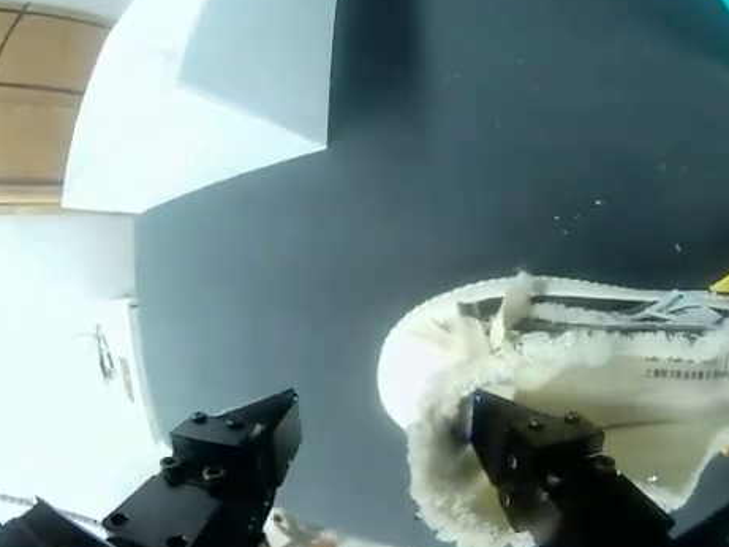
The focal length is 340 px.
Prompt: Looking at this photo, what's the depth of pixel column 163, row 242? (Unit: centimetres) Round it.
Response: Around 39 centimeters

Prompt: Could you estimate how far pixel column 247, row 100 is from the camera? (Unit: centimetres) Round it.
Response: Around 17 centimeters

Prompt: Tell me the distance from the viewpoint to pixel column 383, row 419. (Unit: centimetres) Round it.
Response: Around 24 centimeters

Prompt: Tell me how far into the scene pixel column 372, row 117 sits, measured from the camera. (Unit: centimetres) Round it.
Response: Around 23 centimeters

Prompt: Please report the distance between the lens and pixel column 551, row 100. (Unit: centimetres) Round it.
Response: Around 17 centimeters

